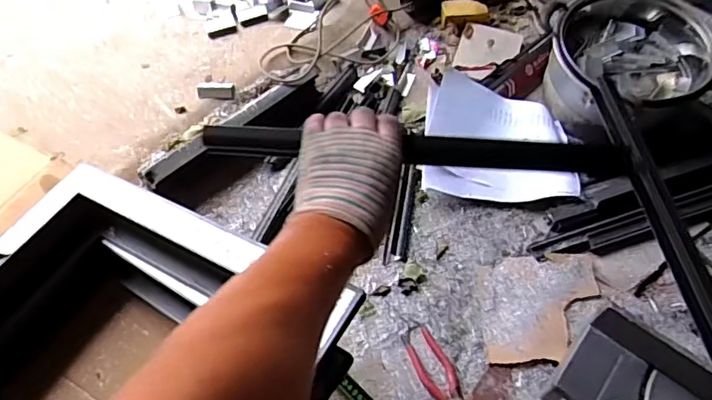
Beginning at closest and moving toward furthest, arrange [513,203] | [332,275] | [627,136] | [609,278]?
1. [332,275]
2. [627,136]
3. [609,278]
4. [513,203]

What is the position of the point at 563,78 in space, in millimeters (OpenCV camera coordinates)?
(385, -225, 1026)

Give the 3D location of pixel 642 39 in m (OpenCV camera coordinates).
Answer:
(0.555, -0.312, 1.067)

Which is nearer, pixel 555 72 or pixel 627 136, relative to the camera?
pixel 627 136

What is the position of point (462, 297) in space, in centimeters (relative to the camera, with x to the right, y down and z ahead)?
(17.3, 15.8, 90.6)

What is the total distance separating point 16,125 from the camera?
103.7cm

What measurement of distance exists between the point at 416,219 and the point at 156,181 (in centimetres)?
44.4

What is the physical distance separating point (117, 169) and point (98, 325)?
0.266 metres

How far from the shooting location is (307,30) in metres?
1.140

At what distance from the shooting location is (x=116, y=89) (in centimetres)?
108.5

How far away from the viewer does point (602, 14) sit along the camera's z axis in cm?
113.4

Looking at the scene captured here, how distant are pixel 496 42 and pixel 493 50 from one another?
0.026m

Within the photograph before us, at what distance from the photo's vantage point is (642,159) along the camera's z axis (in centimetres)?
46.7

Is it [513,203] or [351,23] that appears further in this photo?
[351,23]

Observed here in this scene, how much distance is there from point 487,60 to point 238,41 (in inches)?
20.67

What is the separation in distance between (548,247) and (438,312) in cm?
21.7

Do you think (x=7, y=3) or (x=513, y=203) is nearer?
(x=513, y=203)

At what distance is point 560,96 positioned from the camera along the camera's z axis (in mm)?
1059

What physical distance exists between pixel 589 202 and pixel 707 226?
0.685 ft

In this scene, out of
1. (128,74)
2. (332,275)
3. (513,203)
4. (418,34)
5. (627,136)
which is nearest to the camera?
(332,275)

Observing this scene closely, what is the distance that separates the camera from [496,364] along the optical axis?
0.820 meters

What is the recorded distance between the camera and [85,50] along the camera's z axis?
1167mm

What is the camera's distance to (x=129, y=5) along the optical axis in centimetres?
125.6
